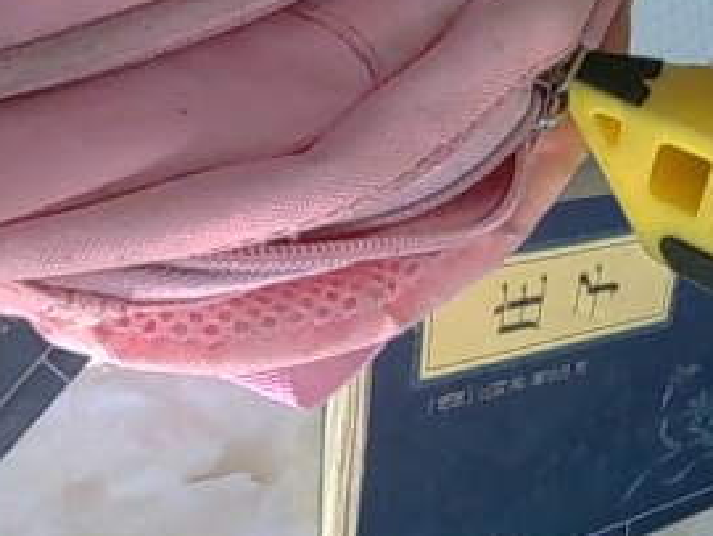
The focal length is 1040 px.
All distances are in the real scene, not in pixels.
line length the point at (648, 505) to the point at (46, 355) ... 23 centimetres.
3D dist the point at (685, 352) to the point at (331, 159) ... 22 centimetres.
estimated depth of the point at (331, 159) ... 15 centimetres.
